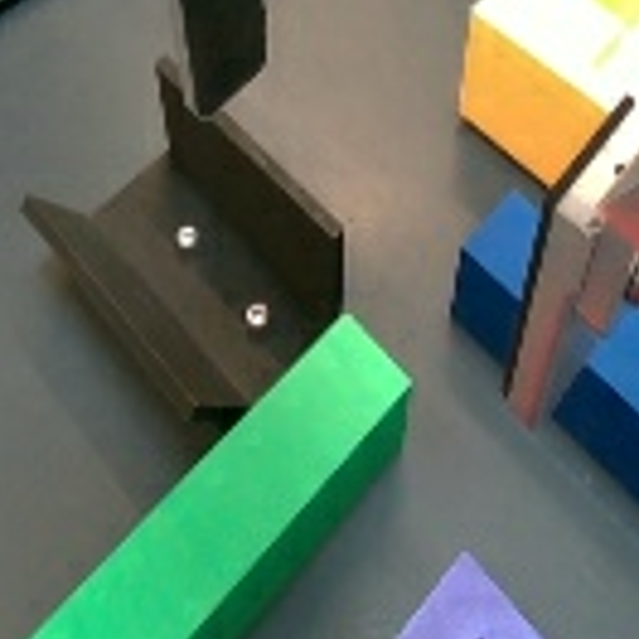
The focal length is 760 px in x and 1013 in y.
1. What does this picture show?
A black channel-shaped holder and several colored blocks sit on a dark grey surface, with what look like gripper parts at the edges.
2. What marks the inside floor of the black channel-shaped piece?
Two shiny, round, silver screw heads stand out against it.
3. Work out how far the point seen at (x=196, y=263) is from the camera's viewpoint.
Somewhere near 36.2 cm.
